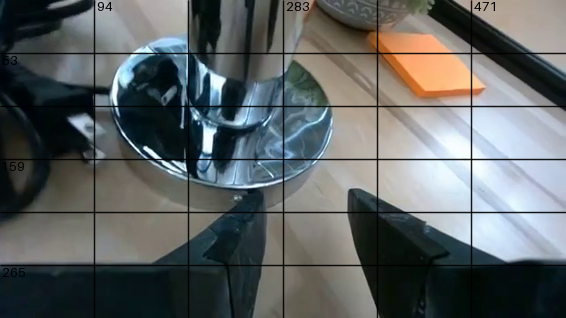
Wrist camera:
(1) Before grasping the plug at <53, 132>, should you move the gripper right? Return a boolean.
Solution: False
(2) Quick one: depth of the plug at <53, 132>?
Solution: 4.2 inches
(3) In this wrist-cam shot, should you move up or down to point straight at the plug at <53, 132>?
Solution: Up
